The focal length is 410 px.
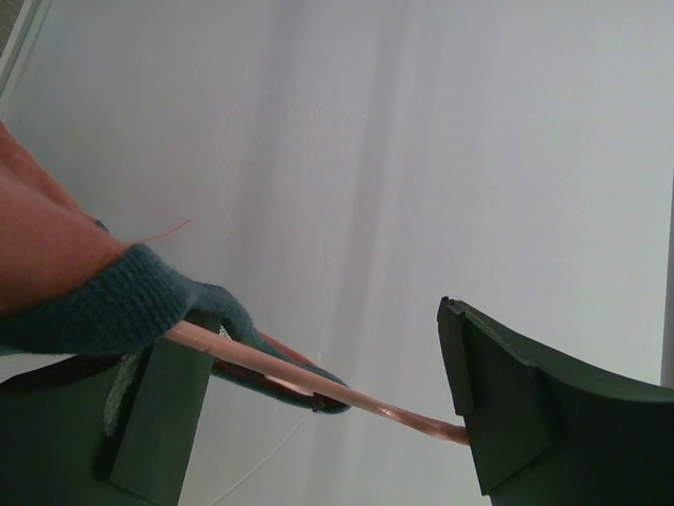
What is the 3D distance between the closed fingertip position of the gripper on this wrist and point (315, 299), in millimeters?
236

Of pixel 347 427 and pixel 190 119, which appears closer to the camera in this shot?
pixel 347 427

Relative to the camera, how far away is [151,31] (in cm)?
47.5

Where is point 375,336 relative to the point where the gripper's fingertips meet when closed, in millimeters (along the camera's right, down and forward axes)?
(36, 57, 219)

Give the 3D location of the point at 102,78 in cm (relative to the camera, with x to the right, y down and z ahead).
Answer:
(-27.0, -19.9, 46.7)

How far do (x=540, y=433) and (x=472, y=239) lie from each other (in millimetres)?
311

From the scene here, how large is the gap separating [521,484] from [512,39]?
1.445 feet

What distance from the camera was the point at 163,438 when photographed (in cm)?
10.2

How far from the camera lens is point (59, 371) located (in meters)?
0.074

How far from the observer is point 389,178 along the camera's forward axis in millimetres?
399

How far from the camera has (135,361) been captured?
88 millimetres

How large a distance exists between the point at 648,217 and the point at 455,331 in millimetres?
327

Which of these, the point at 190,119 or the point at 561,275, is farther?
the point at 190,119

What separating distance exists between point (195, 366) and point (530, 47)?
1.440 feet

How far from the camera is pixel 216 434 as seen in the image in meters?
0.367

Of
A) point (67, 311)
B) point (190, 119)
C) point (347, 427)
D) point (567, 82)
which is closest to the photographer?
point (67, 311)

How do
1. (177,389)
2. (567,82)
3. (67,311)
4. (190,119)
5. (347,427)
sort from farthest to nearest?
(190,119)
(567,82)
(347,427)
(177,389)
(67,311)

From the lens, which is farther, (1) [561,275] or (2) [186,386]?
(1) [561,275]

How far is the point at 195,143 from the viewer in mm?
436

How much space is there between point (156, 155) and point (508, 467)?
0.443 meters

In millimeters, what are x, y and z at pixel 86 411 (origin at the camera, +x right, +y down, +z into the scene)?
(-44, 28, 71)

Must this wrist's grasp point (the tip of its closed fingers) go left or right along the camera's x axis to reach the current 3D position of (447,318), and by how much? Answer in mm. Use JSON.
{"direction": "right", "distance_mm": 42}

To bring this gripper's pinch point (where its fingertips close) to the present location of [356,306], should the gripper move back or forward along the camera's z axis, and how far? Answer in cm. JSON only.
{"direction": "forward", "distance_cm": 22.8}

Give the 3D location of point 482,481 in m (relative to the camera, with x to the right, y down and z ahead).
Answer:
(0.039, 0.062, 0.111)

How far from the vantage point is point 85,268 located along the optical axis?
0.072 metres

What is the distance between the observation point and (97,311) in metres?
0.071

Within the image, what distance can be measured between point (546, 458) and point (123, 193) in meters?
0.455
